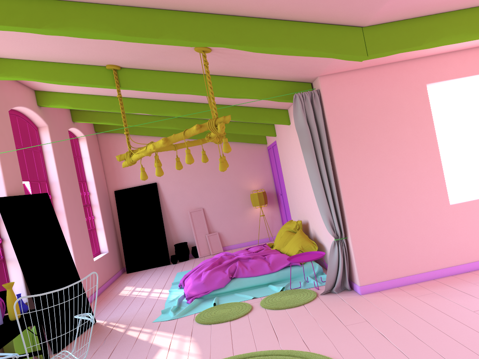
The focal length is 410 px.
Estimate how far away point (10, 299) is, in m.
4.271
